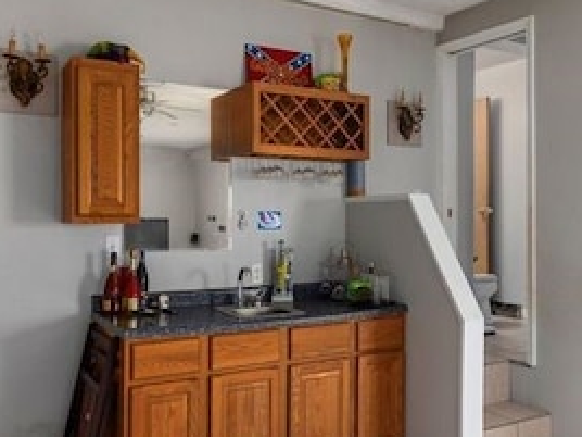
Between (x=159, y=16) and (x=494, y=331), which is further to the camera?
(x=494, y=331)

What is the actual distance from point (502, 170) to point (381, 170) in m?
2.60

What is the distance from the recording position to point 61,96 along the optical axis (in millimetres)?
3323

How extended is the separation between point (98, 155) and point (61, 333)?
0.90m

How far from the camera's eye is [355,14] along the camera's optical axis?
4149mm

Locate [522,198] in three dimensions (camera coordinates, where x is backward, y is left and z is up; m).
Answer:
(-6.23, -2.26, 0.19)

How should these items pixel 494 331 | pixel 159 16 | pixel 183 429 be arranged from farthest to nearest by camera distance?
1. pixel 494 331
2. pixel 159 16
3. pixel 183 429

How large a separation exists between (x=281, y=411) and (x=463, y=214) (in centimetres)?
220

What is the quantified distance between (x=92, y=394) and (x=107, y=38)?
1759 millimetres

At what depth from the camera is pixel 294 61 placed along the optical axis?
3.96 meters

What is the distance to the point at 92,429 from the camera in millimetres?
2936

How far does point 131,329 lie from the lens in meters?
2.92

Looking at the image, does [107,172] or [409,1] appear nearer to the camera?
[107,172]

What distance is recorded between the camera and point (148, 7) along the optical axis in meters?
3.55

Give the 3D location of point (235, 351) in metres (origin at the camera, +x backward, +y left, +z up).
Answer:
(-3.15, 0.25, -0.62)

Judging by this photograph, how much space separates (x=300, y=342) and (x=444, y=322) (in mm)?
735

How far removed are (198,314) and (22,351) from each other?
829 millimetres

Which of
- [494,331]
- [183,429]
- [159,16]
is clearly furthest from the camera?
[494,331]

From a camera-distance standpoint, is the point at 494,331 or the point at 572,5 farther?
the point at 494,331

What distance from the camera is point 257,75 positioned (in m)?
3.84

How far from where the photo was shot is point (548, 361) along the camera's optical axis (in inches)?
146

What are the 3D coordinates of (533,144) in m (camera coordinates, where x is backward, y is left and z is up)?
(-3.81, -1.45, 0.44)

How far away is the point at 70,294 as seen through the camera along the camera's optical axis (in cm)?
337
